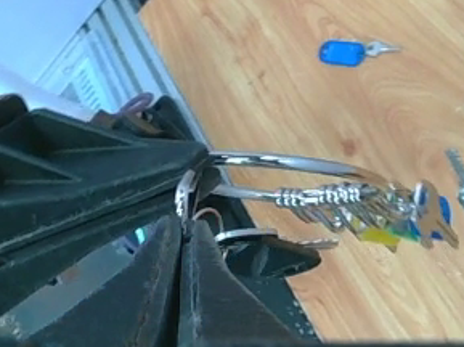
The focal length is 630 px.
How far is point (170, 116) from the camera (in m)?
0.686
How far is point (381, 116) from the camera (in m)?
0.531
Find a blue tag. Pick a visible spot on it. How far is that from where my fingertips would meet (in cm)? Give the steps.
Where the fingertips would meet: at (183, 235), depth ~ 14.9 cm
Blue tag: at (337, 52), depth ~ 57.0 cm
Forward = object depth - fingertip depth = 57.0 - 14.9 = 42.1 cm
Right of the fingertips ~ 12.3 cm
Down from the fingertips ~ -11.1 cm
Distance = sqrt(forward**2 + right**2 + down**2) = sqrt(42.1**2 + 12.3**2 + (-11.1)**2) = 45.2 cm
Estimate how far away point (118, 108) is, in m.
0.760
